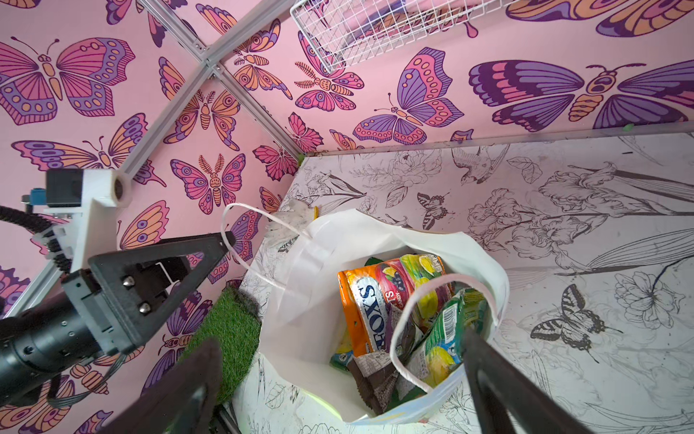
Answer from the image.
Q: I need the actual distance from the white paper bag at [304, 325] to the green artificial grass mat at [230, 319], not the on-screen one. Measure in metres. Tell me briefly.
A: Best guess: 0.479 meters.
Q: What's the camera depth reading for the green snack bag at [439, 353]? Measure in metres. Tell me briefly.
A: Close to 0.223 meters.
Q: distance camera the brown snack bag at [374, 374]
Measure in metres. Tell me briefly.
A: About 0.250 meters.
